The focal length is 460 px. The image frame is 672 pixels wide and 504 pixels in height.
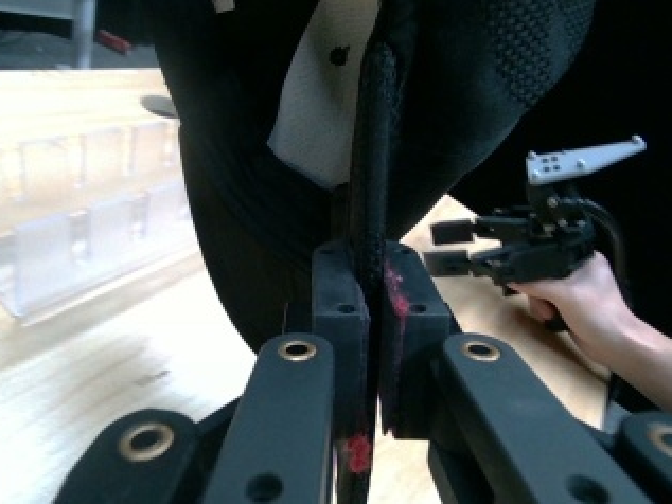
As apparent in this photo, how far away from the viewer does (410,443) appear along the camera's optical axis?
295mm

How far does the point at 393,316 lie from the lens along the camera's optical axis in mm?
83

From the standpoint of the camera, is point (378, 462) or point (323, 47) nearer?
point (323, 47)

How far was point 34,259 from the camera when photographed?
0.747ft

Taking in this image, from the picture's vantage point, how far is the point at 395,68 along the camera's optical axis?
0.086 metres

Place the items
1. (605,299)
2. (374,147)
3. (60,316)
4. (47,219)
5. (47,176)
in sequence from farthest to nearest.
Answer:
(605,299) → (47,176) → (60,316) → (47,219) → (374,147)

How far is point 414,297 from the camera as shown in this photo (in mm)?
85

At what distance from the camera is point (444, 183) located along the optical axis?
0.381 ft

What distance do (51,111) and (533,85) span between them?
442mm

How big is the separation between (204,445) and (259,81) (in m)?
0.092

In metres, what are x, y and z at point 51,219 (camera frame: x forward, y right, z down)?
(0.221, -0.141, -0.016)

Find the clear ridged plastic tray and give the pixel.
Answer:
(68, 210)

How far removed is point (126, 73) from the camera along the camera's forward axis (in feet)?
1.716

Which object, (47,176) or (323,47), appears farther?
(47,176)

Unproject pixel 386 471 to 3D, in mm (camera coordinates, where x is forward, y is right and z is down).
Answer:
(273, 30, 130)

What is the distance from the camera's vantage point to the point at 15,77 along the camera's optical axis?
423 millimetres

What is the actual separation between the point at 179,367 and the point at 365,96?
0.745 ft

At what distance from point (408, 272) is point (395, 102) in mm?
34
